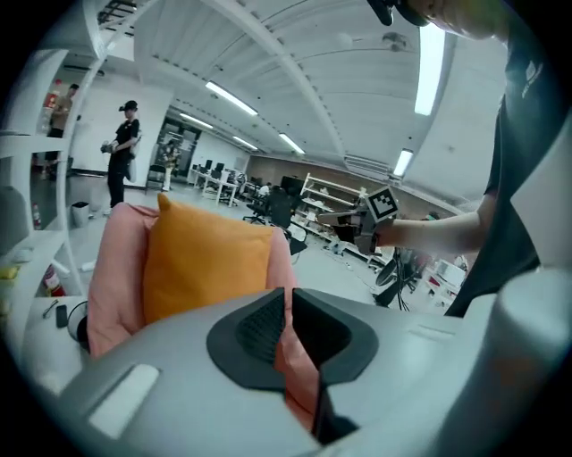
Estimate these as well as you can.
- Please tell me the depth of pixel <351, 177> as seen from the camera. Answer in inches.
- Looking through the camera, pixel <351, 177> is about 165.2 in away.
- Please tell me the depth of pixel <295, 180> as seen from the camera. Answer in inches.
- Looking through the camera, pixel <295, 180> is about 202.0 in away.
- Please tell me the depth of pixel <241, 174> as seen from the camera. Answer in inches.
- Looking through the camera, pixel <241, 174> is about 173.7 in away.
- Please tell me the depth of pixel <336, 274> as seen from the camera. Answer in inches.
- Looking through the camera, pixel <336, 274> is about 89.4 in away.
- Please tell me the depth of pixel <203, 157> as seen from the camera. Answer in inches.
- Looking through the camera, pixel <203, 157> is about 174.4 in away.
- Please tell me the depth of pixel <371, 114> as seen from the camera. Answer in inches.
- Looking through the camera, pixel <371, 114> is about 67.2 in away.
